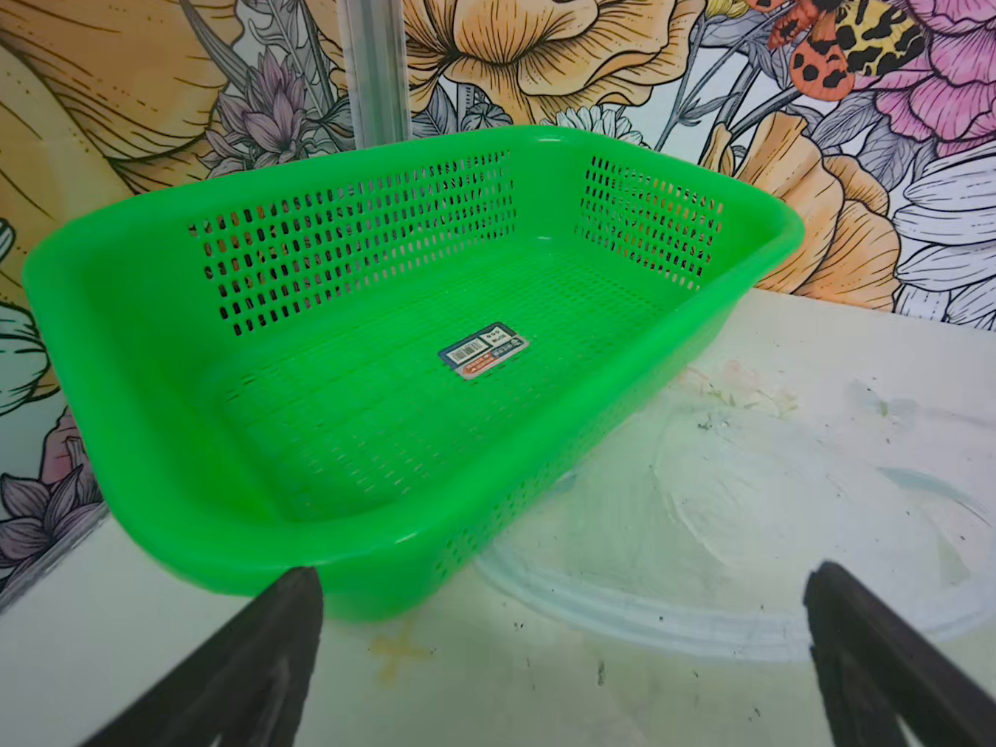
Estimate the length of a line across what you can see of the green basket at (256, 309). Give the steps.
True span: about 23.5 cm
Opposite edges: (86, 442), (729, 309)
Span in pixels = sqrt((729 - 86)^2 + (442 - 309)^2) = 657 px
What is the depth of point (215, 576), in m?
0.117
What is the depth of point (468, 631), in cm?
20.0
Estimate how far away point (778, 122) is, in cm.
41.7
